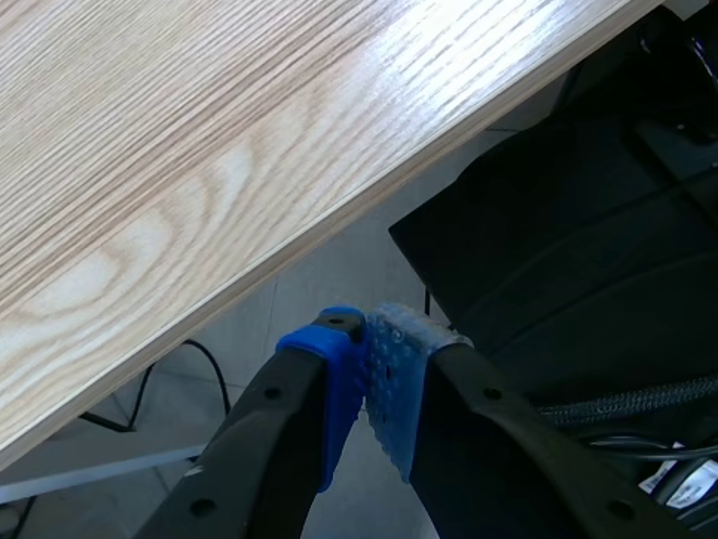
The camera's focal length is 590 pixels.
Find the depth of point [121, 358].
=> 17.0 cm
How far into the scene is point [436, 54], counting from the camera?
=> 16.9 cm
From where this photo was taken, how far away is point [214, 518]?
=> 6.2 cm
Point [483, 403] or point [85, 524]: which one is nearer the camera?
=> Point [483, 403]
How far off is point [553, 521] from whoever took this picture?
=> 6.7 cm
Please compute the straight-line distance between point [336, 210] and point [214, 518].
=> 11.4 cm
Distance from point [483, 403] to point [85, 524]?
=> 93.6 cm
